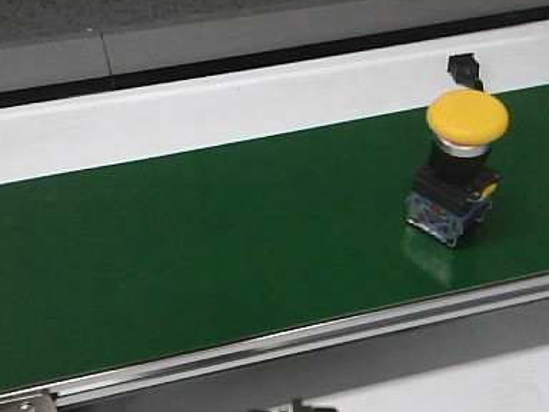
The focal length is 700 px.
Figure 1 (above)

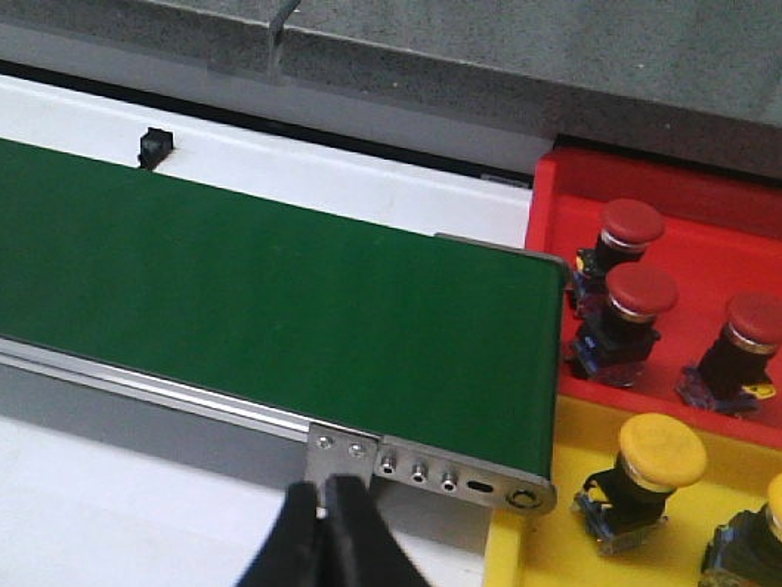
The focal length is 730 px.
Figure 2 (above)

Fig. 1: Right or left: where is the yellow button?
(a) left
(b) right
b
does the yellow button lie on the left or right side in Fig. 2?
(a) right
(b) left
a
